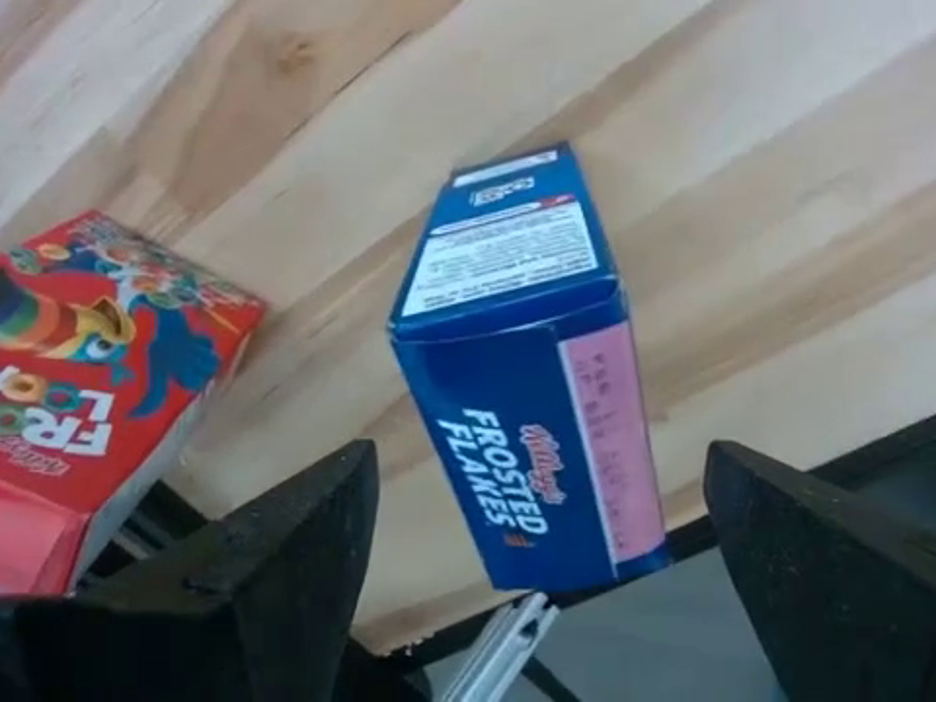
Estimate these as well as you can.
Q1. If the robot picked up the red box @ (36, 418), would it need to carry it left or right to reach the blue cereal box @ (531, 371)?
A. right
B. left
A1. A. right

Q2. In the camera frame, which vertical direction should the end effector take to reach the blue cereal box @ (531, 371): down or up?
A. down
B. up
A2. B. up

